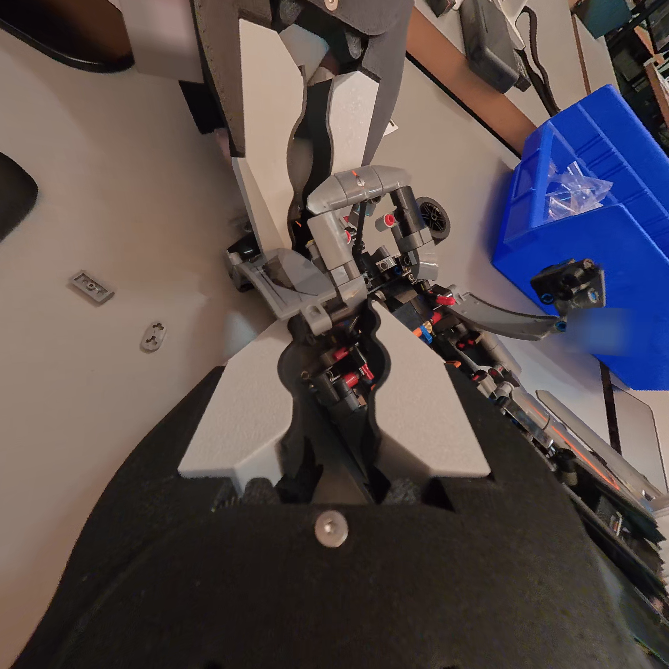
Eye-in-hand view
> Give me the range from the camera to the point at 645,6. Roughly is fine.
0.93 metres
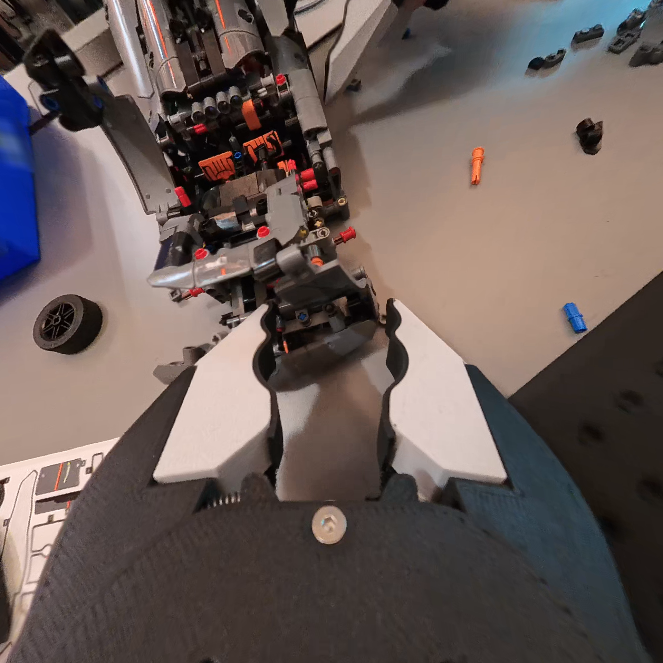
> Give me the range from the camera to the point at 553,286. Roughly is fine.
0.15 metres
